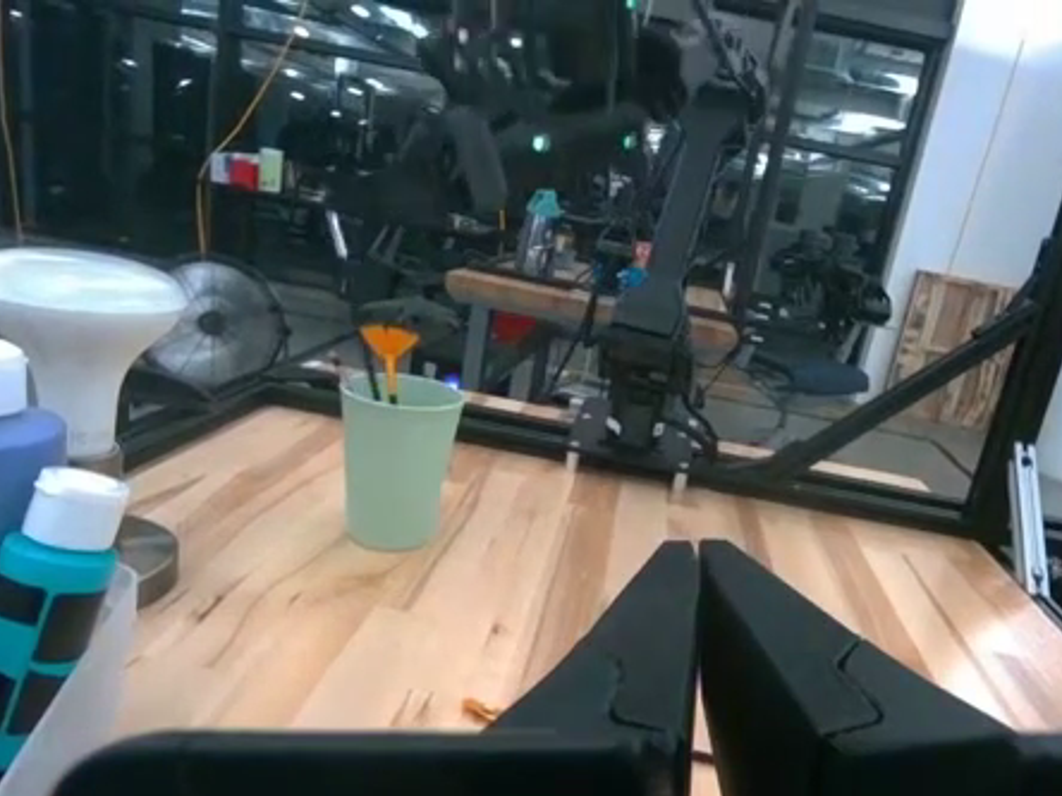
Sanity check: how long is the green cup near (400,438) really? 12.1 cm
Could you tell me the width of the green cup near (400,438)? 6.6 cm
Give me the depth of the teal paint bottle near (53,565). 25.1 cm
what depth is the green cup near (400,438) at 49.4 cm
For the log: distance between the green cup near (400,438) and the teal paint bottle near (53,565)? 24.9 cm
